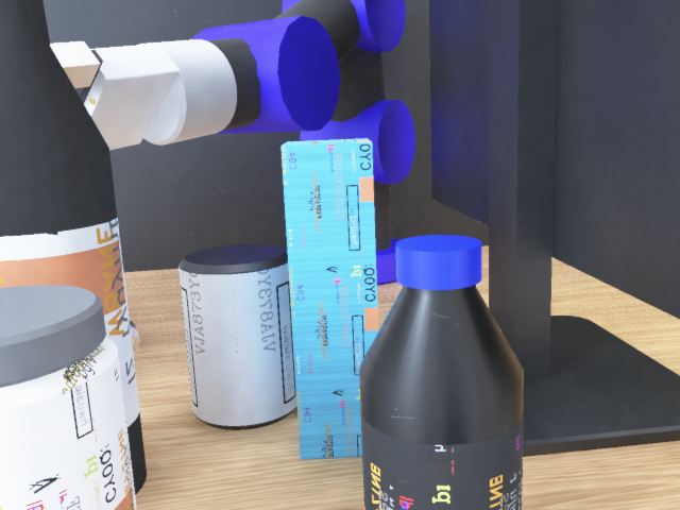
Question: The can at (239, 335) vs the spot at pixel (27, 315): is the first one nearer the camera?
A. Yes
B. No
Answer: B. No

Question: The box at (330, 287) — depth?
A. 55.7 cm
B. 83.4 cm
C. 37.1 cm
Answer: C. 37.1 cm

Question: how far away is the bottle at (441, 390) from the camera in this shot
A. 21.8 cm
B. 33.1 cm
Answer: A. 21.8 cm

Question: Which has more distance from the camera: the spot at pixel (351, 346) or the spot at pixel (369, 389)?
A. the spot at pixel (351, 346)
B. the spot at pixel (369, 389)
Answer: A. the spot at pixel (351, 346)

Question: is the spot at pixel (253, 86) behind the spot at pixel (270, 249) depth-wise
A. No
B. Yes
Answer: B. Yes

